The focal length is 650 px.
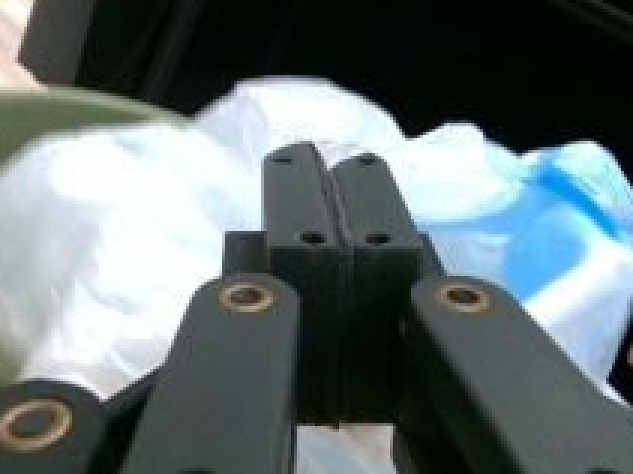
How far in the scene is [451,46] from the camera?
4.349ft

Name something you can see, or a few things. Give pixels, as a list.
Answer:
- bag [94,250]

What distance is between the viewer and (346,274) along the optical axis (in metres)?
0.09

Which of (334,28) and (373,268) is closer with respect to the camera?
(373,268)

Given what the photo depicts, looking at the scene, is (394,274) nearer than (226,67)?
Yes

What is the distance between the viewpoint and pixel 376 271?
0.09 meters

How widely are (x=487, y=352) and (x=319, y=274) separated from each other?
0.03 metres

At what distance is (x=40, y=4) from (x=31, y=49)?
0.16 meters

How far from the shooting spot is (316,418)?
0.295 feet

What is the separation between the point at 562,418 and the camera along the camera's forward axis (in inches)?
2.30

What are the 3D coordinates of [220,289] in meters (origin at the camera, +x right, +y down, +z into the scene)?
(-0.011, 0.006, 0.074)

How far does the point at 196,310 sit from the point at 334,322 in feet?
0.07

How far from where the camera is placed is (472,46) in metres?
1.30

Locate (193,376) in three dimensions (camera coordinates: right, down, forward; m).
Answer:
(-0.012, 0.013, 0.062)

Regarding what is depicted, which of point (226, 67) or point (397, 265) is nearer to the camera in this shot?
point (397, 265)

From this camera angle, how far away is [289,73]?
157.9 cm

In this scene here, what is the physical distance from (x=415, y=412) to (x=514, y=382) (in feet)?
0.07

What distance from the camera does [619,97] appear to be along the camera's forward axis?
1149mm
